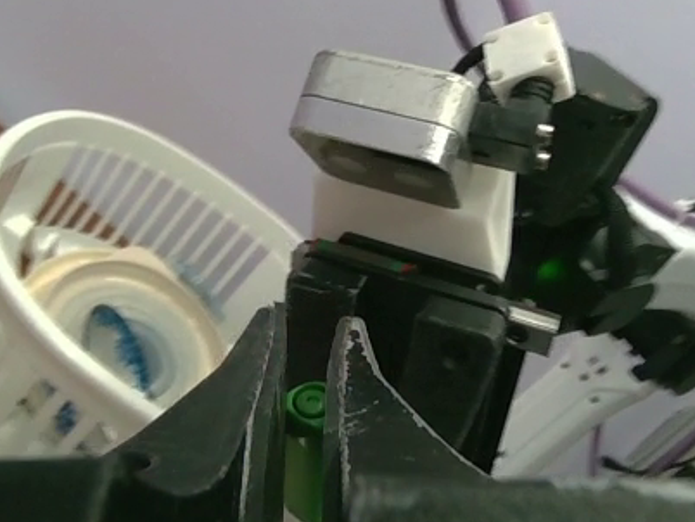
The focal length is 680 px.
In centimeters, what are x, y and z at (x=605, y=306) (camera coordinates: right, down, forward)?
(11.7, 2.0, 30.5)

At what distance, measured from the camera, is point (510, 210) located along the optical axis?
18.8 centimetres

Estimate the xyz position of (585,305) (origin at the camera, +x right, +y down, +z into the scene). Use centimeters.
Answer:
(10.6, 1.9, 30.1)

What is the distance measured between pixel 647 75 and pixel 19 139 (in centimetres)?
63.7

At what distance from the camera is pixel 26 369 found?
41.0cm

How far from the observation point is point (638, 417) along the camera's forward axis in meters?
0.84

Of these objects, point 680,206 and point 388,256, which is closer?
point 388,256

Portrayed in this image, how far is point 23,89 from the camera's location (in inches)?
35.00

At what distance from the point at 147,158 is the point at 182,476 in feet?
2.23

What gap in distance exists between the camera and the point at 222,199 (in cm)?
75.3

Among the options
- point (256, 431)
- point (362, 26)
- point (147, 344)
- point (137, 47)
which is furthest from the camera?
point (137, 47)

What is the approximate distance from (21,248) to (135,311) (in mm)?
125

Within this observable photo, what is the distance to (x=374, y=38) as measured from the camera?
785mm

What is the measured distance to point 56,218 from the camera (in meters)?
0.75

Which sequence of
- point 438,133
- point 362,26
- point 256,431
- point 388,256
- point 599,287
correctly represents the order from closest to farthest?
point 256,431 → point 438,133 → point 388,256 → point 599,287 → point 362,26

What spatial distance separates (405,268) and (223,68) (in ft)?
2.32

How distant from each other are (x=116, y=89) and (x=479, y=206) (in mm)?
788

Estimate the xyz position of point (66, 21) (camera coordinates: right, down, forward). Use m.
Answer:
(-0.365, -0.311, 0.854)

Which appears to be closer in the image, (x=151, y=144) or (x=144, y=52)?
(x=151, y=144)

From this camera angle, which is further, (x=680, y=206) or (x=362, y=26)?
(x=362, y=26)

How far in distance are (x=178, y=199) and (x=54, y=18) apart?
0.33 m

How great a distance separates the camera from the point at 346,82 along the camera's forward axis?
6.24 inches

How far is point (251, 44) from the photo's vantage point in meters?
0.82
